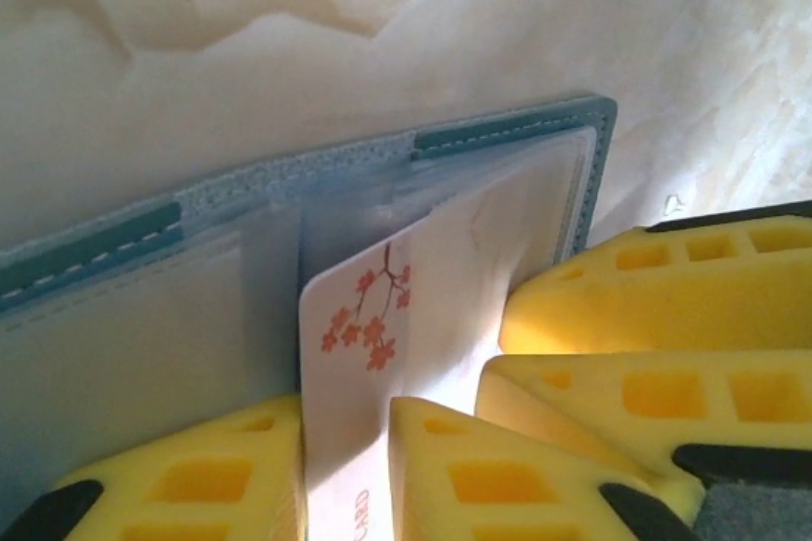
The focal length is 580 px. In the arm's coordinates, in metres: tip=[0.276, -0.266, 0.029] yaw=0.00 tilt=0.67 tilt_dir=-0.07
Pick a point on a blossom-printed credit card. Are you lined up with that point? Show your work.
Blossom-printed credit card: pixel (372, 310)
Going straight down, the gripper lands at: (351, 423)
Offset right in the picture ≈ 0.004 m
Offset up in the picture ≈ 0.022 m
Picture right, in the arm's axes = (cos(yaw), sin(yaw)) = (cos(0.00), sin(0.00)) = (1.000, 0.000)
Picture up, in the arm's axes = (-sin(yaw), cos(yaw)) = (0.000, 1.000)
Move = offset right × picture right + offset up × picture up = 0.004 × (1.000, 0.000) + 0.022 × (0.000, 1.000) = (0.004, 0.022) m
Target = tip + move = (0.276, -0.266) + (0.004, 0.022) = (0.280, -0.244) m
Distance to move = √(0.004² + 0.022²) = 0.022 m
Lined up (within 0.02 m)? 0.022 ≥ 0.02, so no
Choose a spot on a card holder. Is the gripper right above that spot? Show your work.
Card holder: pixel (46, 272)
Going straight down, the gripper lands at: (351, 423)
Offset right in the picture ≈ -0.034 m
Offset up in the picture ≈ 0.037 m
Picture right, in the arm's axes = (cos(yaw), sin(yaw)) = (cos(0.00), sin(0.00)) = (1.000, 0.000)
Picture up, in the arm's axes = (-sin(yaw), cos(yaw)) = (0.000, 1.000)
Move = offset right × picture right + offset up × picture up = -0.034 × (1.000, 0.000) + 0.037 × (0.000, 1.000) = (-0.034, 0.037) m
Target = tip + move = (0.276, -0.266) + (-0.034, 0.037) = (0.242, -0.229) m
Distance to move = √((-0.034)² + 0.037²) = 0.050 m
Lined up (within 0.02 m)? 0.050 ≥ 0.02, so no
